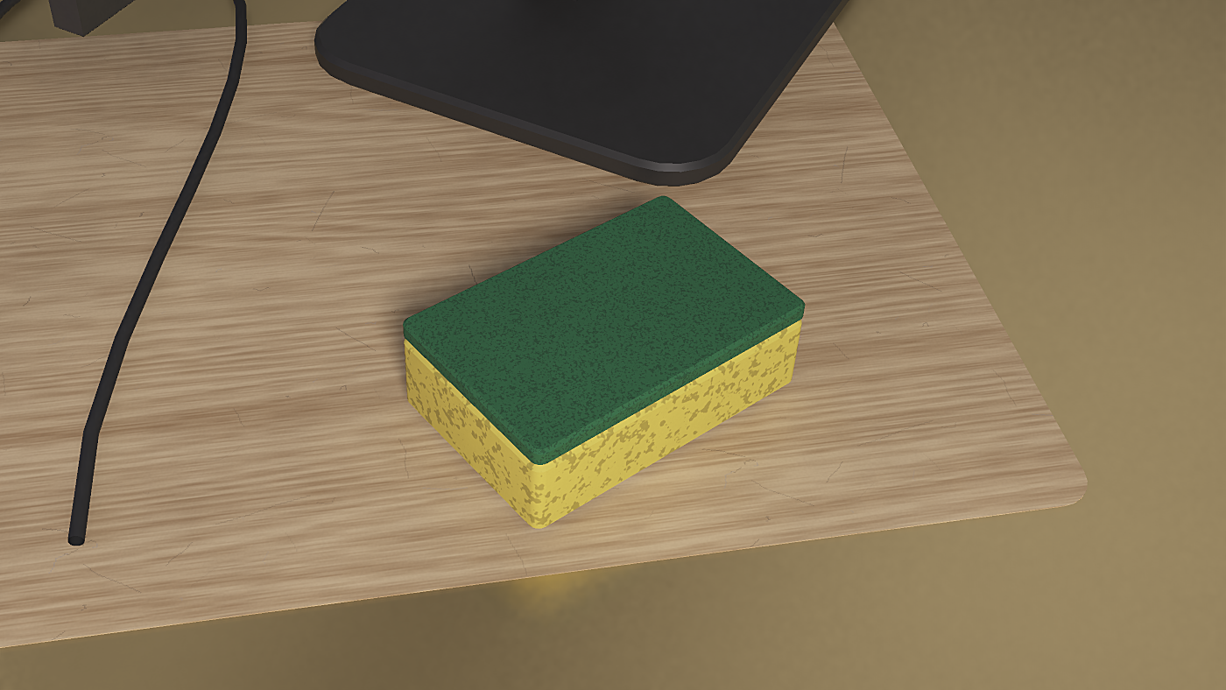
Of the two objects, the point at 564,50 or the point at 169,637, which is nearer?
the point at 169,637

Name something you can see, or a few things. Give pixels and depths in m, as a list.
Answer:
- sponge (600,356): 0.437 m

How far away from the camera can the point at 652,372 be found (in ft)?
1.42

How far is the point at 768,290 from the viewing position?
0.46 meters

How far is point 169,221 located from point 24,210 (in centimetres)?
5.1

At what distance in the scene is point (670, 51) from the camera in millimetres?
593

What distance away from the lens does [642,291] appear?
0.46 meters

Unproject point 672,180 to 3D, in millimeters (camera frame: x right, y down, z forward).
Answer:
(21, -57, 545)

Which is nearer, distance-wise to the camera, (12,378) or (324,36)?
(12,378)

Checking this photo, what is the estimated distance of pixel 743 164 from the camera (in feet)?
1.84

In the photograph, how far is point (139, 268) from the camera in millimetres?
504

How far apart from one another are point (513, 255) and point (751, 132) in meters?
0.11

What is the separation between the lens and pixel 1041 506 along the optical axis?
449mm

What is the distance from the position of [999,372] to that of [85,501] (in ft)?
0.90

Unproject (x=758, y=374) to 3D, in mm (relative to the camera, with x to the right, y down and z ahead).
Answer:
(43, 9, 462)

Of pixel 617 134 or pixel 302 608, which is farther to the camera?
pixel 617 134

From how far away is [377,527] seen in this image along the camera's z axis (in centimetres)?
43.2

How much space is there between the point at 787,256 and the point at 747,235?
16 millimetres
